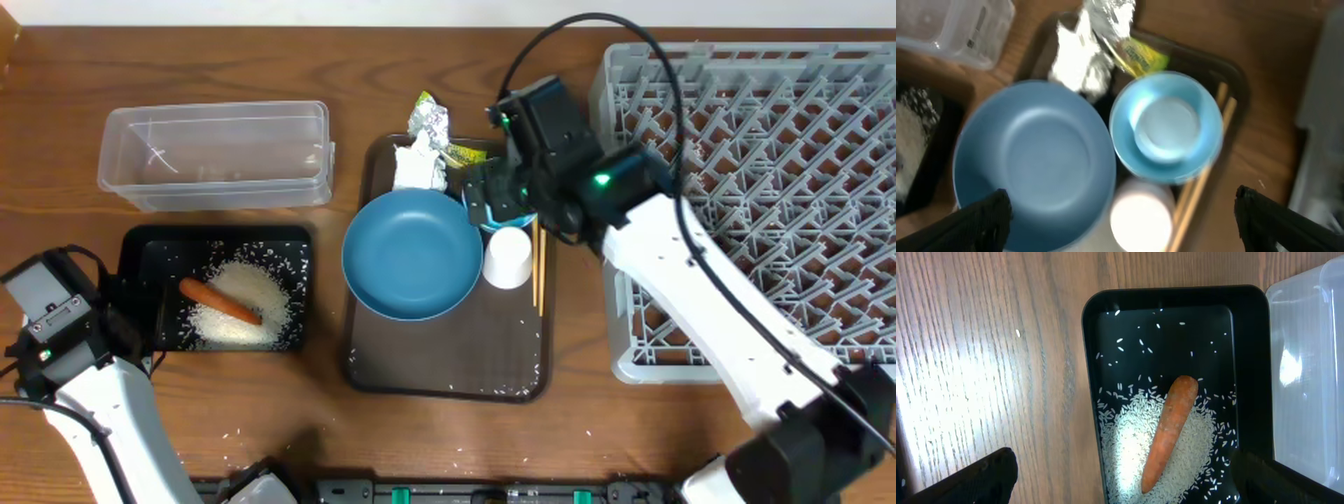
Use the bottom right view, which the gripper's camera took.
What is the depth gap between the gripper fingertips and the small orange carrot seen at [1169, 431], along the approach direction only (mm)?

About 110 mm along the axis.

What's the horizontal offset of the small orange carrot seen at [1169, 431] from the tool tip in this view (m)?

0.049 m right or so.

